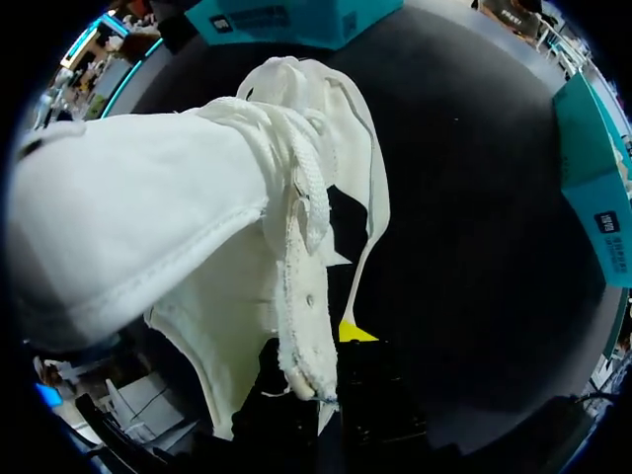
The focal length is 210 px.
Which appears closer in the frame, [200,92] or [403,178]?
[403,178]

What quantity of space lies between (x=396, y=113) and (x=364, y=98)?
4.4 cm

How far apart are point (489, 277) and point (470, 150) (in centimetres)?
15.0

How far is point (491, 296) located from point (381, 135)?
8.72 inches

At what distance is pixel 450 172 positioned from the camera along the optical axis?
0.629 ft

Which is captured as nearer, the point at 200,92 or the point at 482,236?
the point at 482,236

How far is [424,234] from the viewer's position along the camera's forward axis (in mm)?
194

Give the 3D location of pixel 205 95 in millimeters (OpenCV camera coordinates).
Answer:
(-217, -259, 246)

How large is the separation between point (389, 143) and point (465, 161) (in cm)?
9.3

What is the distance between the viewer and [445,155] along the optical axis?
0.633ft

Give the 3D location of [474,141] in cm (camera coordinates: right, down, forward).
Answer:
(17.8, -12.5, 18.8)

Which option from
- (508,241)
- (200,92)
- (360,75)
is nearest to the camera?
(508,241)

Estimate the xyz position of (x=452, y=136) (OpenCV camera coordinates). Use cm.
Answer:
(14.6, -12.6, 19.2)

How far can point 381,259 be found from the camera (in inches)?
7.82

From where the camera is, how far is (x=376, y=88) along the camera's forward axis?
20.7cm

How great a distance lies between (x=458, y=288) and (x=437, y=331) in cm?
5.0

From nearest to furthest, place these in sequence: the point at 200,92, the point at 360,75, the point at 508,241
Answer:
the point at 508,241
the point at 360,75
the point at 200,92

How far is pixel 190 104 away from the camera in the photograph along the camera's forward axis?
251 millimetres

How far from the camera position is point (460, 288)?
185 millimetres

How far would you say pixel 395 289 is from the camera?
195 mm

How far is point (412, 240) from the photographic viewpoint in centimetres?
19.5
